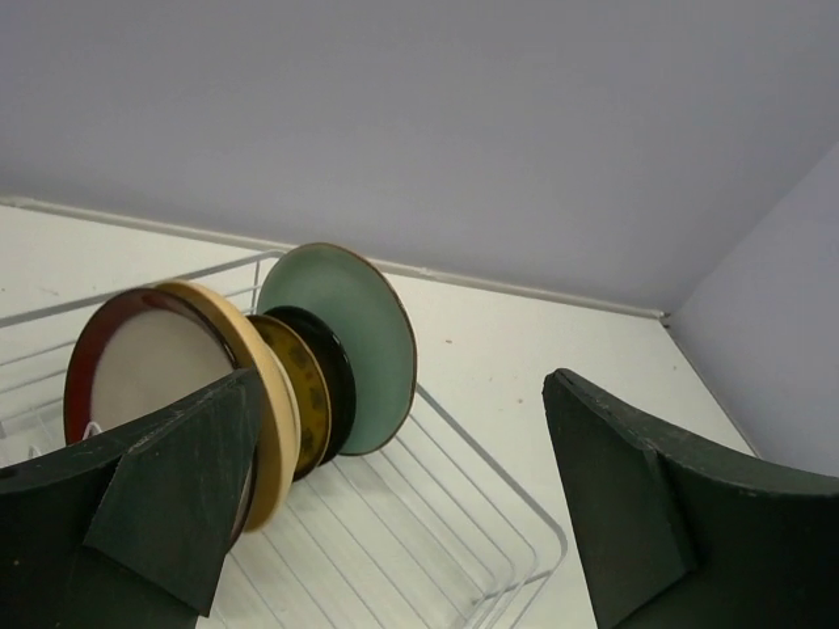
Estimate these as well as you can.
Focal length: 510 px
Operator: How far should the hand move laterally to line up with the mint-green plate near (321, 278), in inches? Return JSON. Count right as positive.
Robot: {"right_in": -3.3}
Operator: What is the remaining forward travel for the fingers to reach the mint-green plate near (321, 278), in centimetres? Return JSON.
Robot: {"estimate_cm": 23.7}
